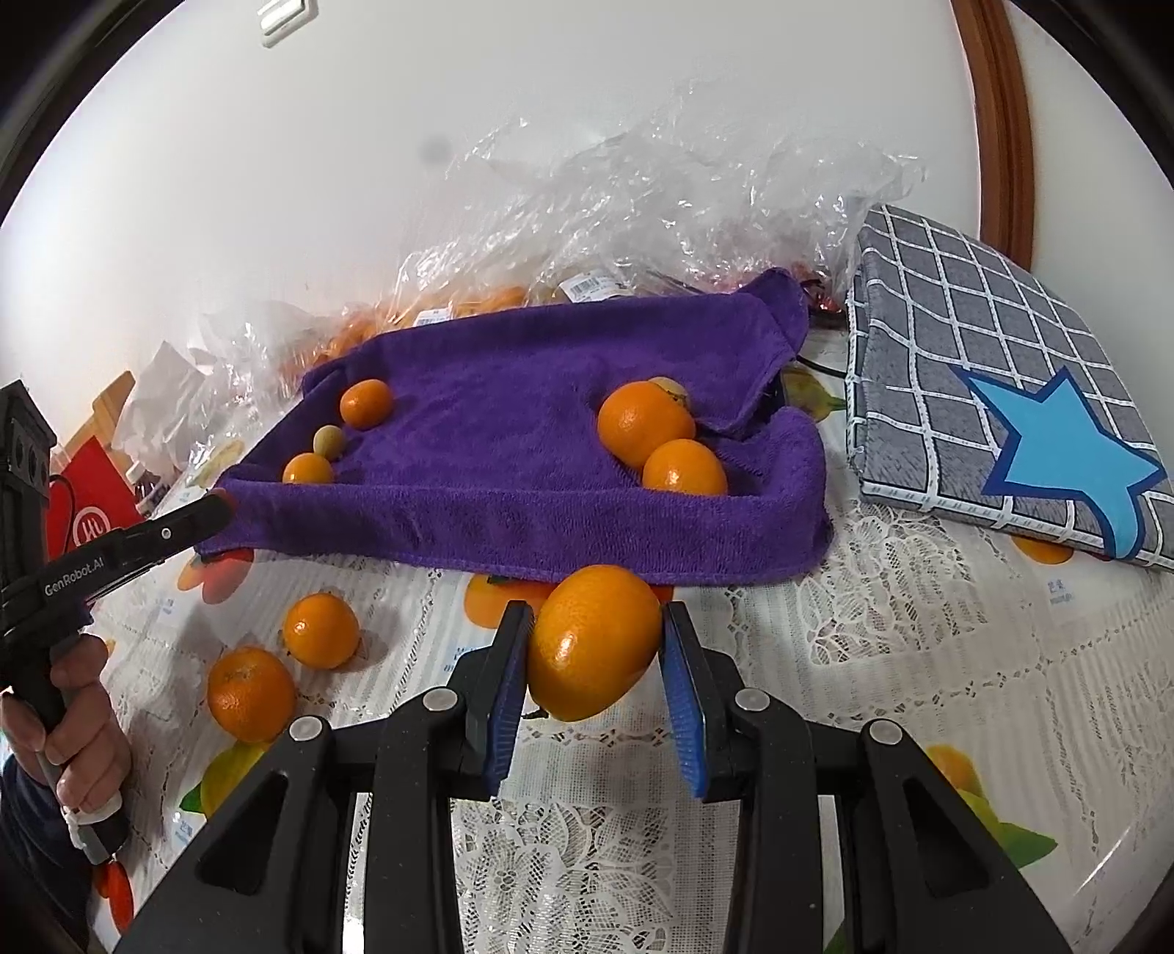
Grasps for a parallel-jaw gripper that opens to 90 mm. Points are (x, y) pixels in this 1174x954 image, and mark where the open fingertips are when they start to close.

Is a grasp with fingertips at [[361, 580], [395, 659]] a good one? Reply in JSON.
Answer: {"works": false, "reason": "slips"}

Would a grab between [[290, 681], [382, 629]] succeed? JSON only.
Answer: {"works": false, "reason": "blocked"}

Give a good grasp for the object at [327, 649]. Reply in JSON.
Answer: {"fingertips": [[322, 588], [345, 718]]}

